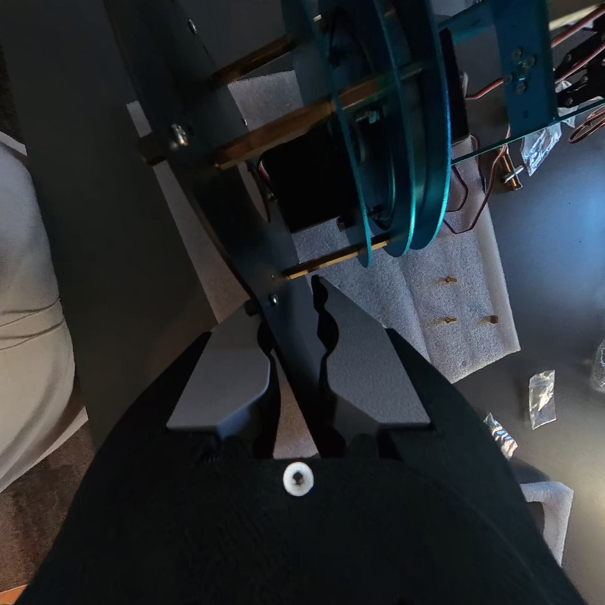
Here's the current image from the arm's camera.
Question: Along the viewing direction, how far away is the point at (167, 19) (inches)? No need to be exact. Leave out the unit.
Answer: 3

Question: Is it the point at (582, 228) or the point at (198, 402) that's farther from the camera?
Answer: point at (582, 228)

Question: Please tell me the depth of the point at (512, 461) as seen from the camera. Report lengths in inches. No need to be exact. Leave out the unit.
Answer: 12

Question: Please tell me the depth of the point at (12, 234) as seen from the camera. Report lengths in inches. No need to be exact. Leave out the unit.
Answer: 6

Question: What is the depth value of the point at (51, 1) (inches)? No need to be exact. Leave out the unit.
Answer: 7

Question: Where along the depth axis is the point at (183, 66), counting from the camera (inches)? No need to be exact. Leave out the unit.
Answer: 3

